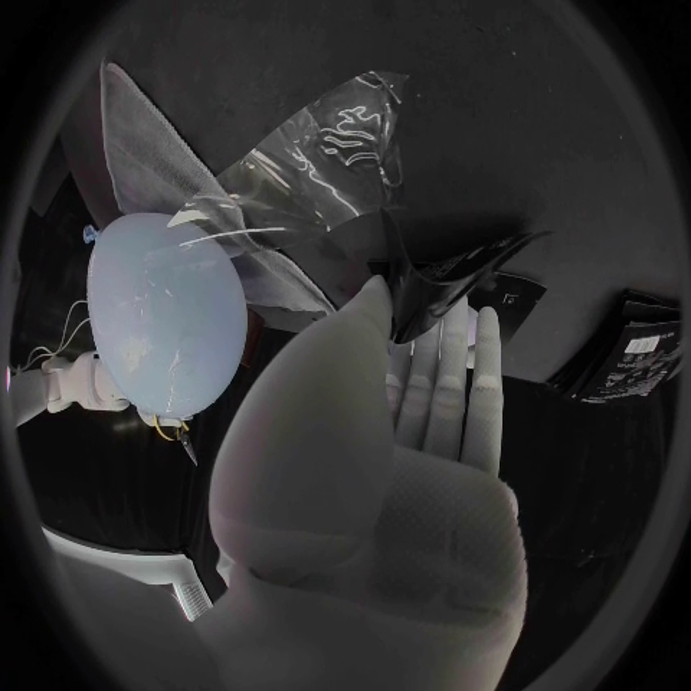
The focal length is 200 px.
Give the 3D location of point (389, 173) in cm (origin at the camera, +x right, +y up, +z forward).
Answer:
(2.1, 7.1, 8.4)

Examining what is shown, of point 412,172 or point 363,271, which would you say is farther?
point 363,271

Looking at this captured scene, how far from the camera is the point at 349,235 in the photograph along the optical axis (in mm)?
134

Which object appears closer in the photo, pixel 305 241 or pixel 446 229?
pixel 446 229

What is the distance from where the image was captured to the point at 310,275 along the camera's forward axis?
0.20 m

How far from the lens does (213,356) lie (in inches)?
6.30

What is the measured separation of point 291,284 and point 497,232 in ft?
0.64

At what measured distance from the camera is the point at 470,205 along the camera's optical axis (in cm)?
7.9

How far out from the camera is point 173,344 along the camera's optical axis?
0.384ft

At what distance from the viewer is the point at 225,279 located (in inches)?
6.29

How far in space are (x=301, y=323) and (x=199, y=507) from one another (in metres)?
1.41

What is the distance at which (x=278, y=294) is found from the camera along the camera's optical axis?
0.911 feet

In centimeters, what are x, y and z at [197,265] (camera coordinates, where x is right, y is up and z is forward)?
(-12.6, 5.4, 13.0)

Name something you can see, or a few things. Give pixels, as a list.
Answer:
- packet (436, 285)

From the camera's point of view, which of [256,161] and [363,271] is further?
[363,271]

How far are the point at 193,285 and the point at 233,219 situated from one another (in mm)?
56

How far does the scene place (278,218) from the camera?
0.13 metres

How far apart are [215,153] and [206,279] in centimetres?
8.3
